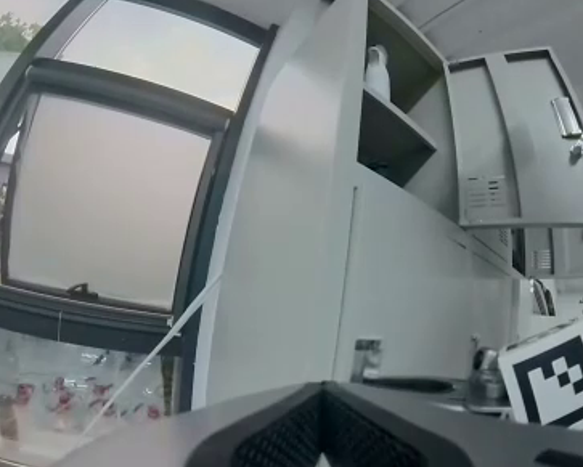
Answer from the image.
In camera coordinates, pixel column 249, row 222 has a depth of 45.2 centimeters.
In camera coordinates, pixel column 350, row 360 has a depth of 20.2 centimeters.
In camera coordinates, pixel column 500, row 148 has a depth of 34.2 centimeters.
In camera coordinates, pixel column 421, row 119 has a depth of 51.6 centimeters.
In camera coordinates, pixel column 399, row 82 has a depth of 54.4 centimeters.
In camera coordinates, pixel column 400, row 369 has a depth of 23.1 centimeters.
